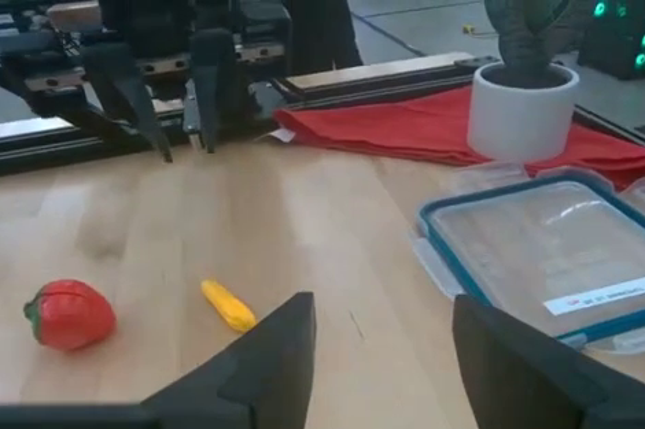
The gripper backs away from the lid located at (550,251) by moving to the left.
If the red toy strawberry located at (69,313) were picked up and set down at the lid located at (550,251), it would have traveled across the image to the right.
